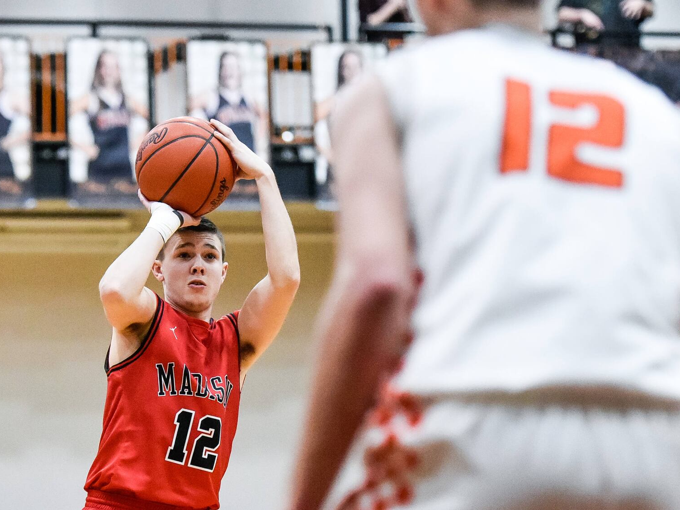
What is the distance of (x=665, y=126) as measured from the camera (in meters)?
2.12

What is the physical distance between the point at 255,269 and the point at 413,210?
13716 mm

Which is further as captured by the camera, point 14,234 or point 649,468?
point 14,234

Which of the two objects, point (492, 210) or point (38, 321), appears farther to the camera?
point (38, 321)

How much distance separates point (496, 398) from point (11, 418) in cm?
1295

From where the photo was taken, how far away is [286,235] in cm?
600

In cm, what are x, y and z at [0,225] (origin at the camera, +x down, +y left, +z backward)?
(-24, 285, -1471)

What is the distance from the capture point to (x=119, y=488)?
18.8 ft

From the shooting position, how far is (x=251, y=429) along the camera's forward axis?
14882mm

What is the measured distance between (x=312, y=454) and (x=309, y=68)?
39.3 feet

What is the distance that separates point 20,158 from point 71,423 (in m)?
2.64

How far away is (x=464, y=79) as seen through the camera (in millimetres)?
1992

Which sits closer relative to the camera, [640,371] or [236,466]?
[640,371]

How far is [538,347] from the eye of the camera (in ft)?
6.00

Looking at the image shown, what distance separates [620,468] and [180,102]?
11.8 m

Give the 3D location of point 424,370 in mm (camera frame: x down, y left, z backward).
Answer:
(123, -90, -1861)

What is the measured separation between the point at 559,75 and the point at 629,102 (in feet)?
0.32

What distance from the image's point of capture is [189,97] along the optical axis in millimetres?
13124

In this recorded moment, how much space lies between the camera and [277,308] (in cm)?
629

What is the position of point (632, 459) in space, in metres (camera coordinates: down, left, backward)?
(0.21, -0.30, -1.82)

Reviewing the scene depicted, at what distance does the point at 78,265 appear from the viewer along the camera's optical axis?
49.6 ft
